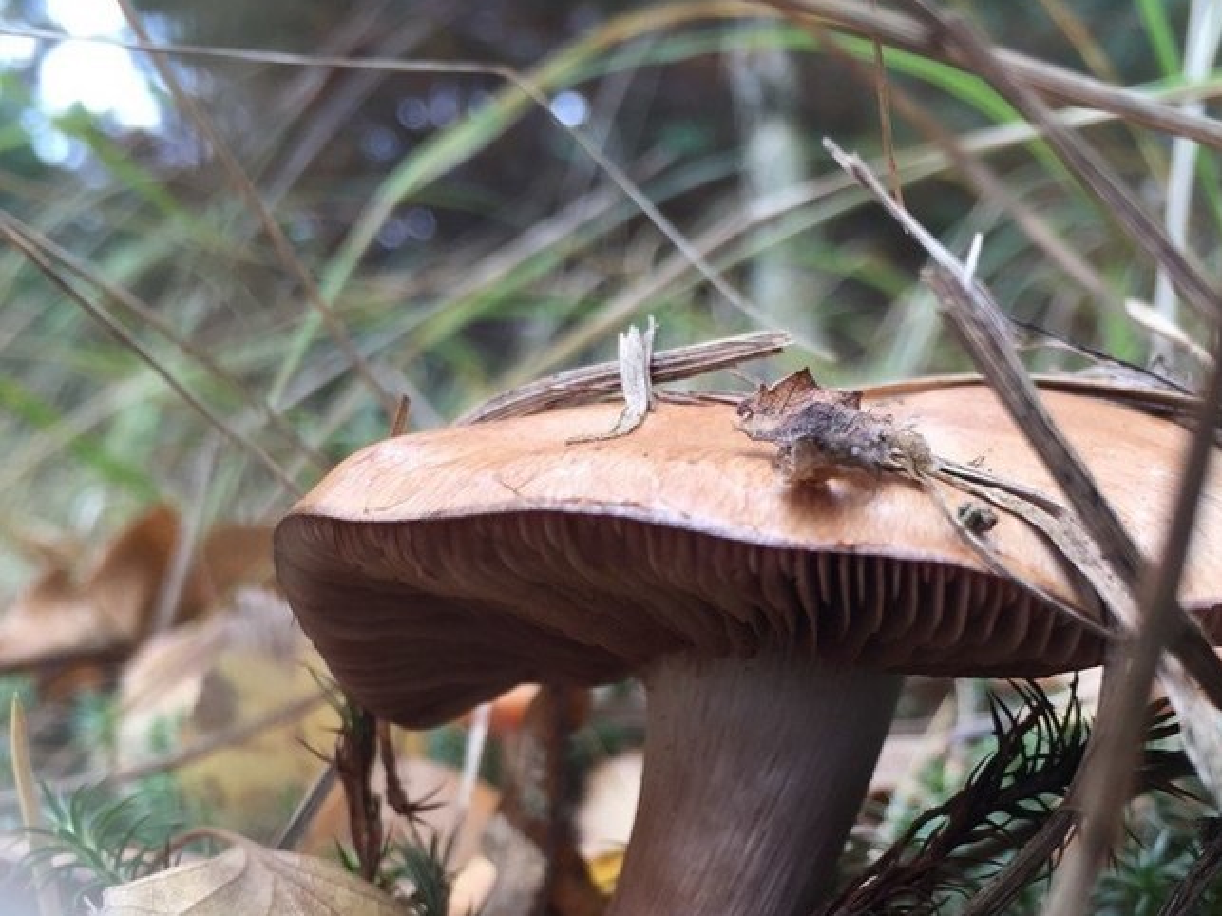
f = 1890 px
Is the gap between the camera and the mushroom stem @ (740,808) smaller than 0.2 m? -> Yes
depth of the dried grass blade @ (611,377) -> Looks like 0.158 m.
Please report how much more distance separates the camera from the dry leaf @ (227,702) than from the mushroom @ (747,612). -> About 0.082 m further away.
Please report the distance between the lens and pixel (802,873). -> 0.158 m.
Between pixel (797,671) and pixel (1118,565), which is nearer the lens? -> Pixel (1118,565) sits closer.
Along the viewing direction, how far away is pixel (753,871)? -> I'd say 0.157 m.
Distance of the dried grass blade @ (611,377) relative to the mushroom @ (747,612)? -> About 0.025 m.
